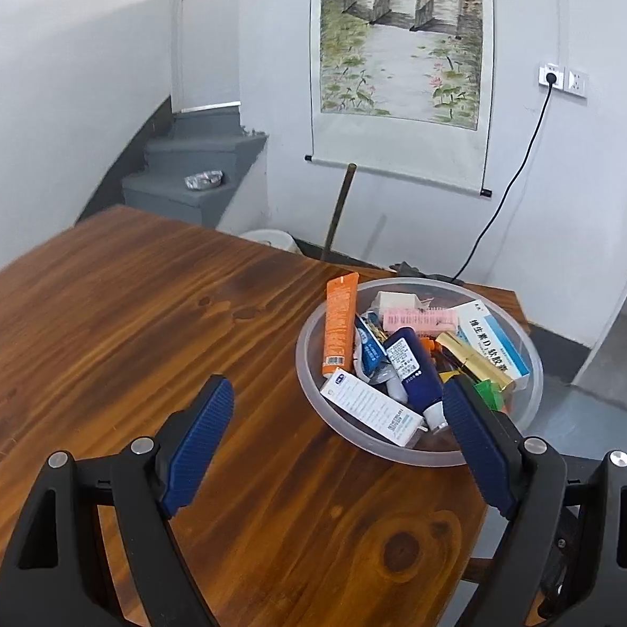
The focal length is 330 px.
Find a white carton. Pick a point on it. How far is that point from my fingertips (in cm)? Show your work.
Where the fingertips would meet: at (334, 377), depth ≈ 13.1 cm
White carton: at (370, 408), depth ≈ 20.9 cm
Forward = object depth − fingertip depth = 20.9 − 13.1 = 7.8 cm
Right of the fingertips ≈ 2.5 cm
Down from the fingertips ≈ 4.3 cm
Straight-line distance = √(forward² + right² + down²) = √(7.8² + 2.5² + 4.3²) = 9.3 cm
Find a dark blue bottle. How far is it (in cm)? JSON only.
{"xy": [413, 365], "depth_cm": 23.2}
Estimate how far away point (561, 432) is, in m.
0.95
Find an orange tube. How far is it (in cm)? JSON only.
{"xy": [340, 327], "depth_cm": 28.5}
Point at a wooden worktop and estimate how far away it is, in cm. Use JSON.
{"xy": [92, 341], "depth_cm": 31.2}
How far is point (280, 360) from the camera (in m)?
0.31
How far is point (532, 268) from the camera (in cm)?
104.1
